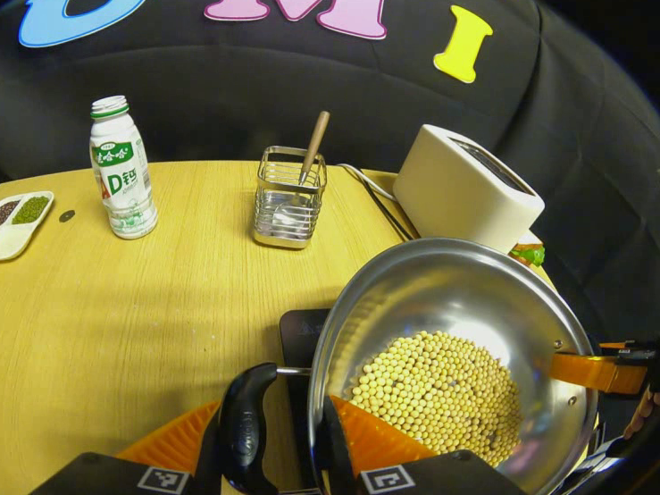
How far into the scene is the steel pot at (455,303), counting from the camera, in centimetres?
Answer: 24.4 cm
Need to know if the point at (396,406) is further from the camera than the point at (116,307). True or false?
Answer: false
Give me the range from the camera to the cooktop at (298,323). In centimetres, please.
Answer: 21.4 cm
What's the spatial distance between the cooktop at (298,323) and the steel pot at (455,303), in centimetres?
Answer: 14.5 cm
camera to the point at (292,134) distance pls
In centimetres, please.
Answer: 55.7 cm
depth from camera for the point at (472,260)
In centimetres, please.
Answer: 23.0 cm
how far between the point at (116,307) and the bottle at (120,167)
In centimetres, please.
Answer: 16.9 cm
